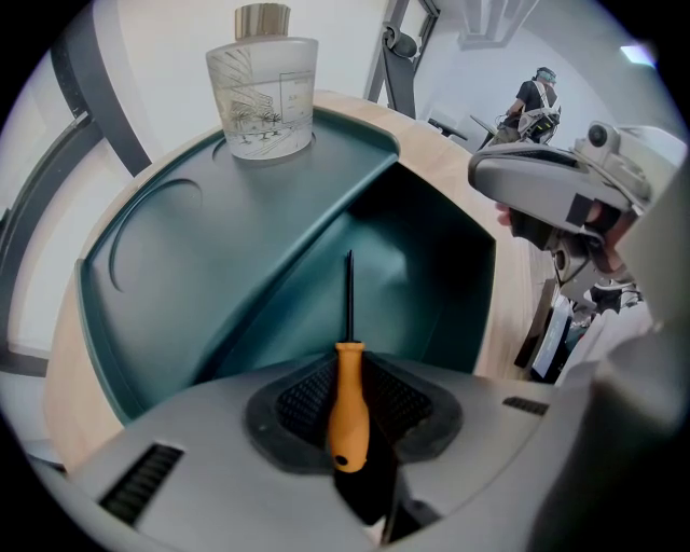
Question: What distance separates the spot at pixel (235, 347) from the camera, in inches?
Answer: About 4.0 in.

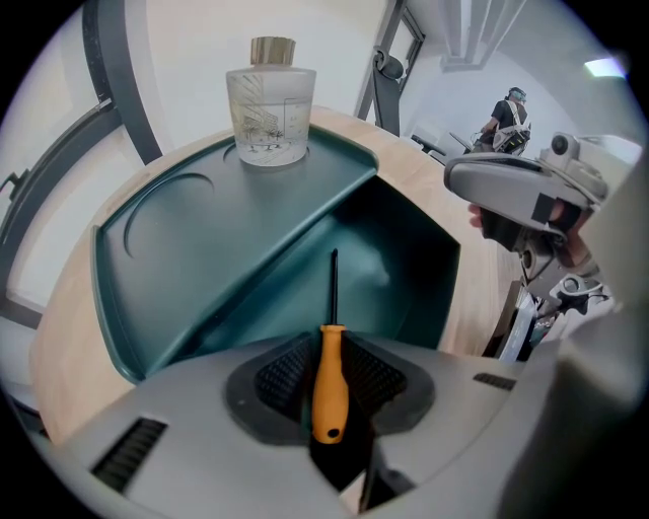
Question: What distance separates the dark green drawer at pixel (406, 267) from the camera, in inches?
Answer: About 6.6 in.

